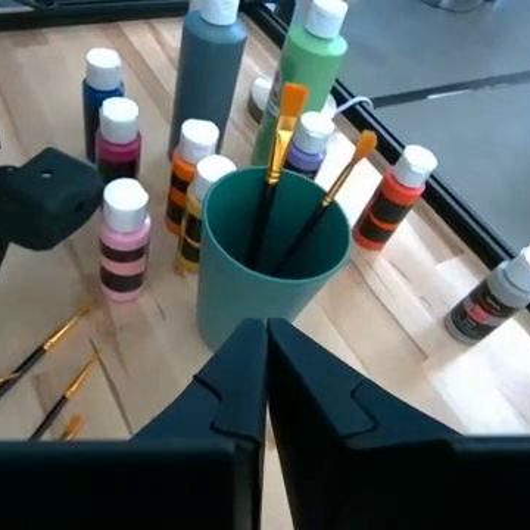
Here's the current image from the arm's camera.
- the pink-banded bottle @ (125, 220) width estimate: 32 millimetres
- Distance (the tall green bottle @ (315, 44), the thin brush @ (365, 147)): 143 millimetres
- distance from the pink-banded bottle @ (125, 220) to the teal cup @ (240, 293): 84 millimetres
